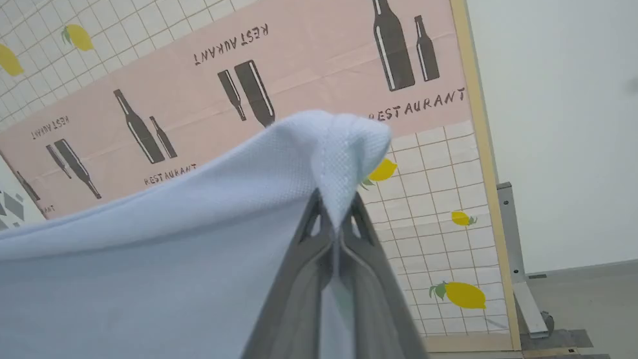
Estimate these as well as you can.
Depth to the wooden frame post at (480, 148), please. 571 millimeters
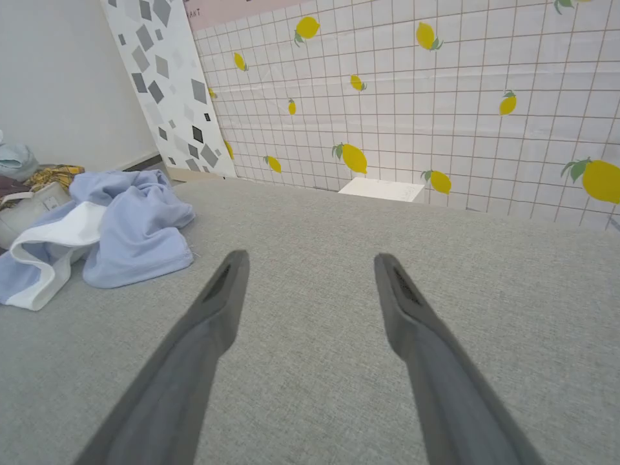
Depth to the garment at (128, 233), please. 335 millimeters
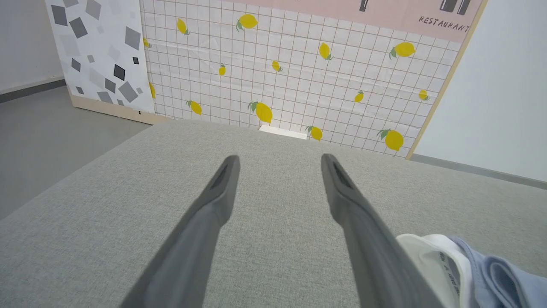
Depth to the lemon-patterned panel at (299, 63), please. 834 millimeters
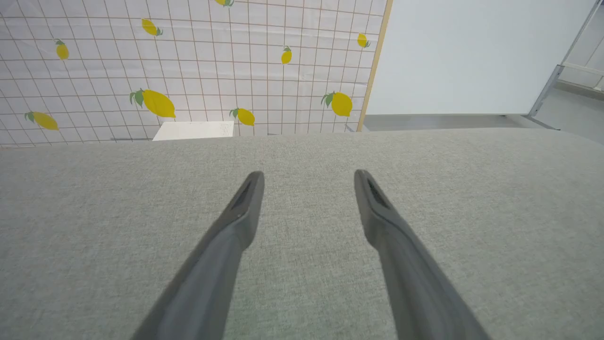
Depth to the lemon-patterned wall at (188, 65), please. 651 millimeters
